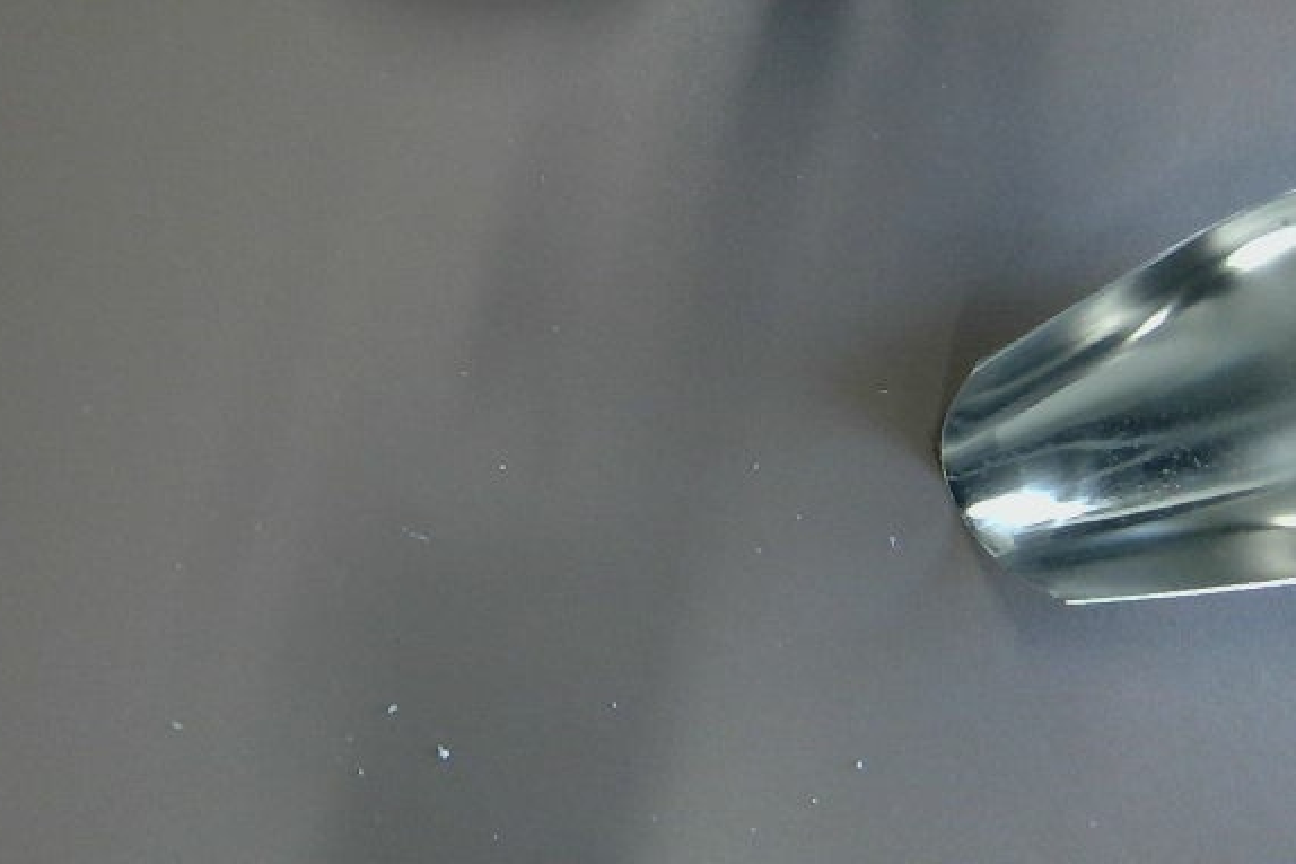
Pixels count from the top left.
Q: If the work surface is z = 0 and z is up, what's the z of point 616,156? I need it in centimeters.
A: 0.0 cm
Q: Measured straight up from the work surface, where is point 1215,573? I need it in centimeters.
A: 2.0 cm
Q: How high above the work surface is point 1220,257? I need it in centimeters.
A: 2.9 cm
